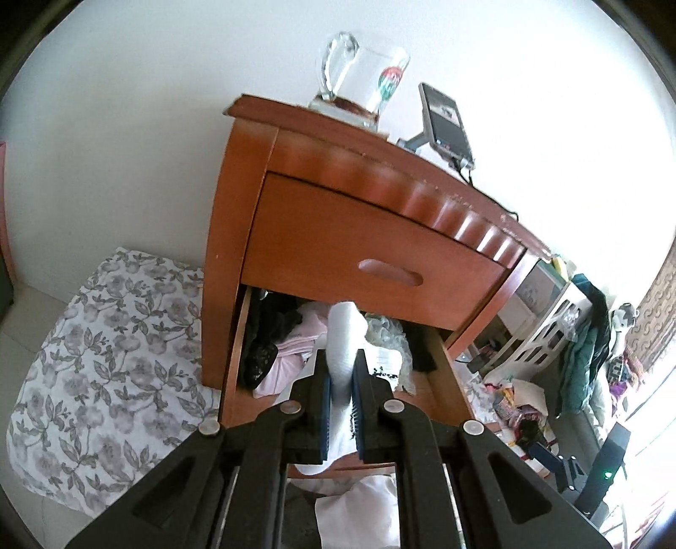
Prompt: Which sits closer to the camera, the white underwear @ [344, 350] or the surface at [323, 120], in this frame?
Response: The white underwear @ [344, 350]

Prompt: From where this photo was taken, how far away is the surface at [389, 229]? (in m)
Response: 0.292 metres

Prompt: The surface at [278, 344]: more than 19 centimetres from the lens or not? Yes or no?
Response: Yes

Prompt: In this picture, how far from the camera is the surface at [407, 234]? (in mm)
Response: 298 millimetres

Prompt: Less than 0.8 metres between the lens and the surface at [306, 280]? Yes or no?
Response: Yes

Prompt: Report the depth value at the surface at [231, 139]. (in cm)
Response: 20.0 centimetres

